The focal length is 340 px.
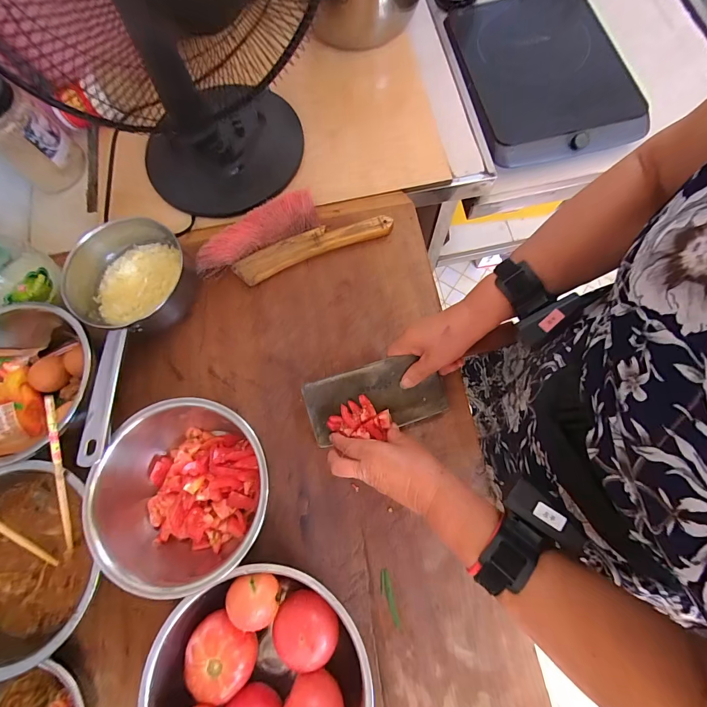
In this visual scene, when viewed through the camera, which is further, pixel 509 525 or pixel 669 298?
pixel 509 525

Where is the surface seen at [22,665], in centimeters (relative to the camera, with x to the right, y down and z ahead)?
(-32.4, 30.6, 33.7)

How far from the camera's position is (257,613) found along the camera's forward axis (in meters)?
0.36

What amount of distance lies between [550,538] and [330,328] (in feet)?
1.13

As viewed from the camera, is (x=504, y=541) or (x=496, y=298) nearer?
(x=504, y=541)

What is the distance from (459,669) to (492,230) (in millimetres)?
983

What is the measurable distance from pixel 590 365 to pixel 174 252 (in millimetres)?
536

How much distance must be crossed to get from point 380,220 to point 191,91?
35.5 centimetres

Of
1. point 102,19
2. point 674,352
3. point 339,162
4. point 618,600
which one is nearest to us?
point 674,352

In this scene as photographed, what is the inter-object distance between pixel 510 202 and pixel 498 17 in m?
0.42

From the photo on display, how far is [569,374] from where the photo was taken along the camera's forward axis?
0.33m

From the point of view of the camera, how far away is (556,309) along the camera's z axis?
360mm

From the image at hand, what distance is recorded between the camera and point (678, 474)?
0.18 m

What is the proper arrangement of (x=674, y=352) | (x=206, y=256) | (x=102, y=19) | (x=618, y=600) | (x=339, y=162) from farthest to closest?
(x=339, y=162)
(x=206, y=256)
(x=102, y=19)
(x=618, y=600)
(x=674, y=352)

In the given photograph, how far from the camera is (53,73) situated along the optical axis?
423mm

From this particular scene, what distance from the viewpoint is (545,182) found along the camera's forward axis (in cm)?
63.0

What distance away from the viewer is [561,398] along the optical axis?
12.52 inches

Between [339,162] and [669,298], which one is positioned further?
[339,162]

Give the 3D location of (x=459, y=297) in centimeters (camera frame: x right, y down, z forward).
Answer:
(41.8, -22.2, 135.0)

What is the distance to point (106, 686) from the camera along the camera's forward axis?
1.278ft

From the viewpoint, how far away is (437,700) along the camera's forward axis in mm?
377

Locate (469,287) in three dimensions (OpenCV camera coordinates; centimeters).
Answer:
(45.4, -25.9, 134.6)

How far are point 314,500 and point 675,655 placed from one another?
33.7cm
